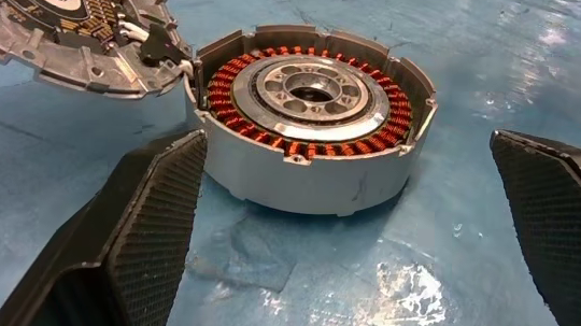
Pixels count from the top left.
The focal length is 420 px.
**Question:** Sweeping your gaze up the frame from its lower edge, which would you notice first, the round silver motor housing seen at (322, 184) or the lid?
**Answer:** The round silver motor housing

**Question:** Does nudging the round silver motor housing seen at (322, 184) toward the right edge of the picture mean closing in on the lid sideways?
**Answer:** No

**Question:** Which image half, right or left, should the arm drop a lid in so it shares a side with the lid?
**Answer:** Left

